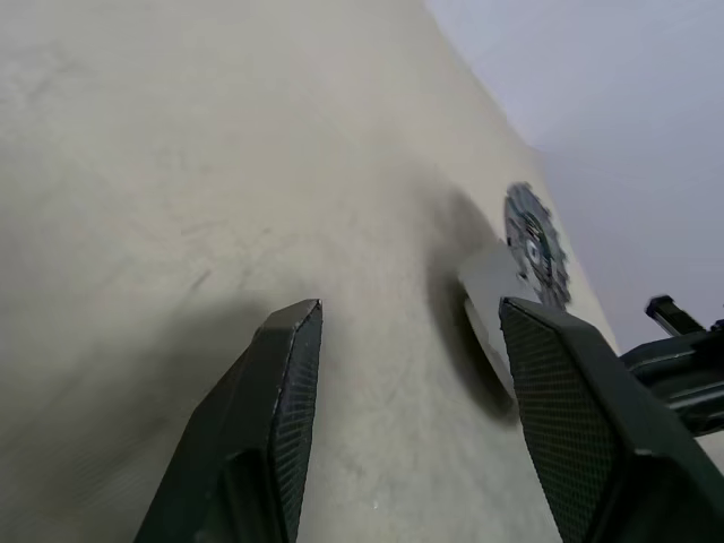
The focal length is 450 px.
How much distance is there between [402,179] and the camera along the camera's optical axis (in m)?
0.241

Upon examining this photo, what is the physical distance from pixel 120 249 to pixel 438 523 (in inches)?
4.90

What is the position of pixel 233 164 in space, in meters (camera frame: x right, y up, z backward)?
(-0.040, 0.035, -0.141)

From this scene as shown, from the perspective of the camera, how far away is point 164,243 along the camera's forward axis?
0.107m

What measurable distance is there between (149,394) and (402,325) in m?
0.106

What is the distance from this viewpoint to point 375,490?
126 millimetres

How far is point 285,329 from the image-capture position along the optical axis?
0.089 metres

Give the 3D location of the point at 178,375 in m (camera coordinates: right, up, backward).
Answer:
(-0.039, -0.021, -0.095)

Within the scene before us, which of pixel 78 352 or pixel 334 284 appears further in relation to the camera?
pixel 334 284

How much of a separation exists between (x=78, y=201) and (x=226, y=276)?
38mm

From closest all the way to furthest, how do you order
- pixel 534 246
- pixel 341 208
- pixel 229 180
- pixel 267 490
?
pixel 267 490 → pixel 229 180 → pixel 341 208 → pixel 534 246

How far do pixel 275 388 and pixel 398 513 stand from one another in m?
0.084

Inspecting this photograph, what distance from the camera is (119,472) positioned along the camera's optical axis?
79 millimetres

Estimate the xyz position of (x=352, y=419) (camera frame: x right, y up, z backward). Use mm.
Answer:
(-2, -43, -131)

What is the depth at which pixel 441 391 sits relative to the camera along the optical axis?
17.8cm

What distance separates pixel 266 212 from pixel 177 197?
0.032m

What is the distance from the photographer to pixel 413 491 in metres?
0.139

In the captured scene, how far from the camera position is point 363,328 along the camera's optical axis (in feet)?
0.512

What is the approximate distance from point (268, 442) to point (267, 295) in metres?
0.071

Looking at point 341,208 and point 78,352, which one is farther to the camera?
point 341,208

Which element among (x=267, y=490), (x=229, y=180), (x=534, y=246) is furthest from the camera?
(x=534, y=246)

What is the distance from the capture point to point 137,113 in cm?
11.9

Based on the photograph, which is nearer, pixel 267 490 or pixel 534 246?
pixel 267 490
